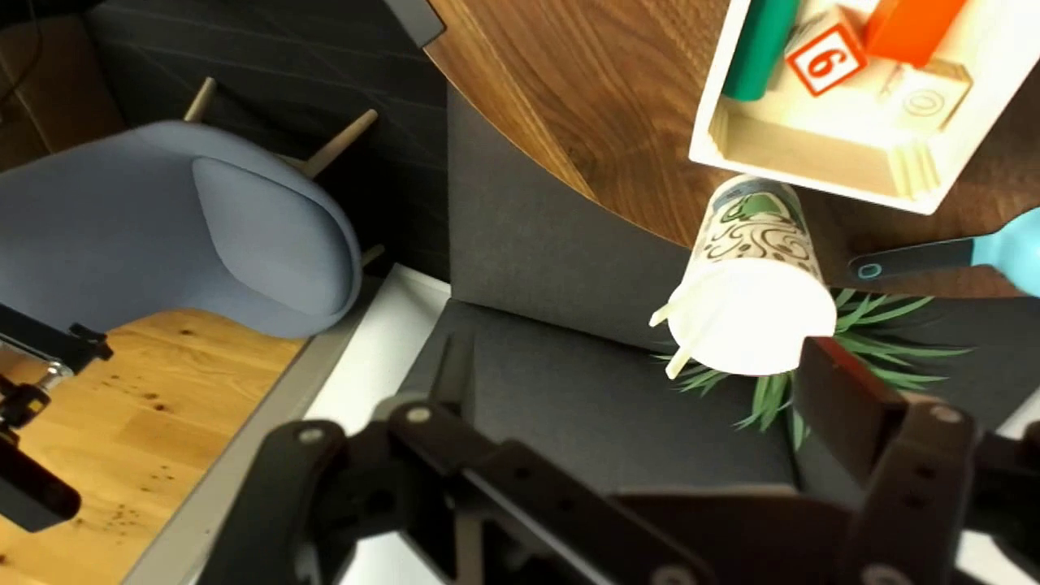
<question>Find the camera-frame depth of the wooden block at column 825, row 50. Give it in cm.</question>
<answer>30.6</answer>
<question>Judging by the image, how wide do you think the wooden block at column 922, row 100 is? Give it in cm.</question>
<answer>3.6</answer>
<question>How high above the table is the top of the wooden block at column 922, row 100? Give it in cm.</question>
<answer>2.8</answer>
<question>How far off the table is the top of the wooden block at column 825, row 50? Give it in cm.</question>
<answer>3.2</answer>
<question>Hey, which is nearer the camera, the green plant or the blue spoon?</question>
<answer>blue spoon</answer>
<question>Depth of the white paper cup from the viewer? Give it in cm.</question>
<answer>31.7</answer>
